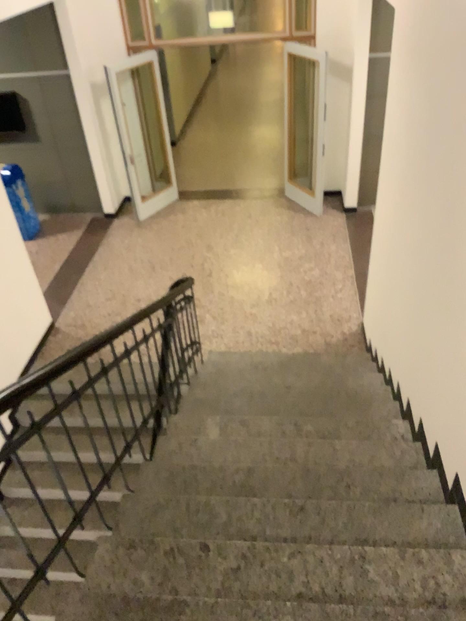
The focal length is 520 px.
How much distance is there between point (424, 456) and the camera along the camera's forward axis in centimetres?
276

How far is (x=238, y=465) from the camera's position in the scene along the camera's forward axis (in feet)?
9.47

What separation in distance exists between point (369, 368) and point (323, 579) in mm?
2803

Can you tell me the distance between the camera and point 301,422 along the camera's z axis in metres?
3.49

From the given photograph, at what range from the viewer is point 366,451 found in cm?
302

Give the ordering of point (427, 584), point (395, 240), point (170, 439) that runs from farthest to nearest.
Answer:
point (395, 240) → point (170, 439) → point (427, 584)

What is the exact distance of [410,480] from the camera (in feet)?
8.74

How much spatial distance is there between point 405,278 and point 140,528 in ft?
6.94

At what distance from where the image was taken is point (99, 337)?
230 centimetres

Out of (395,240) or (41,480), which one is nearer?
(41,480)

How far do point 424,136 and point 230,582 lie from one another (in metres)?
2.39

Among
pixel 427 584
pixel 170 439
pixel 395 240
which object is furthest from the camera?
pixel 395 240

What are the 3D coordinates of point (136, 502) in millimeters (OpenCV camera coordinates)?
(-466, 964, 2516)

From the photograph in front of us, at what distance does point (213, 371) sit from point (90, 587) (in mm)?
2899

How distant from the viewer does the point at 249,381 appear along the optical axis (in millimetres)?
4422

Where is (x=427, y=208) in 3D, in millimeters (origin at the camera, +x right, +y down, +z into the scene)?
(1049, -512, 2781)

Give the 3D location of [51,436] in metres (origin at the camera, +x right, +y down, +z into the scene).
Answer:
(-0.70, 0.51, 2.00)

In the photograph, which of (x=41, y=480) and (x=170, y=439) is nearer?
(x=41, y=480)

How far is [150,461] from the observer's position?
2.97 meters

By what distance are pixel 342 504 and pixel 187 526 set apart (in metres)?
0.74

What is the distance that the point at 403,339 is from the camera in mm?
3320

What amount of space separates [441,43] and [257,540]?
2.45m
